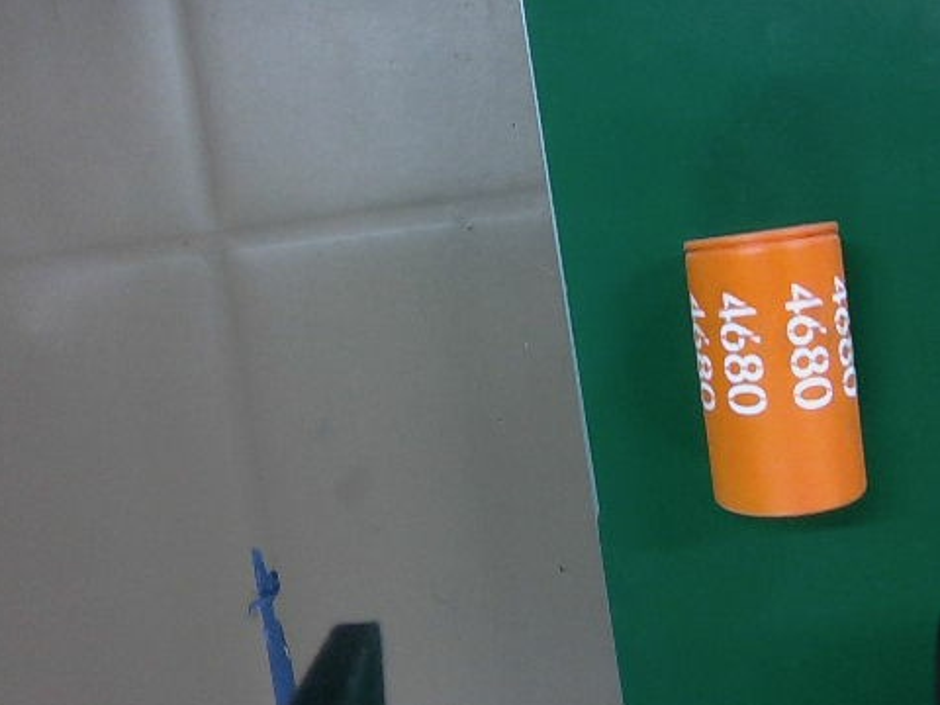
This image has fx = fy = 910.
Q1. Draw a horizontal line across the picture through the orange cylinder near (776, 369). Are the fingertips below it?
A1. yes

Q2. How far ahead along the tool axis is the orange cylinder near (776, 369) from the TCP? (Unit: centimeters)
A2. around 10.2 cm

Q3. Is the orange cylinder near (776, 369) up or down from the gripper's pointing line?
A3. up

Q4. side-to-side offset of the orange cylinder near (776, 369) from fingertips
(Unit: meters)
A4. right 0.041 m

